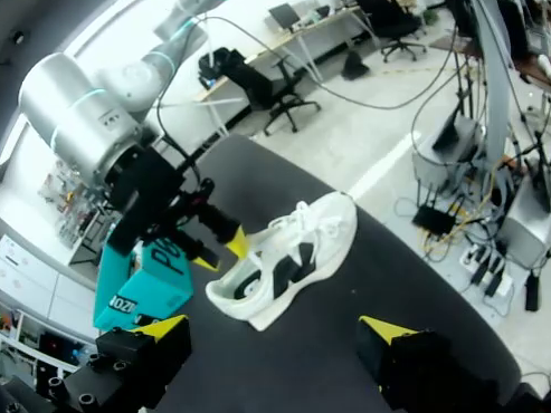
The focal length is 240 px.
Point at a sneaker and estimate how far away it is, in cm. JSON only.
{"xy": [291, 256], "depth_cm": 36.4}
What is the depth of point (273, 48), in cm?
211.6
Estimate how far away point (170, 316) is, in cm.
54.5
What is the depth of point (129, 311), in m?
0.48
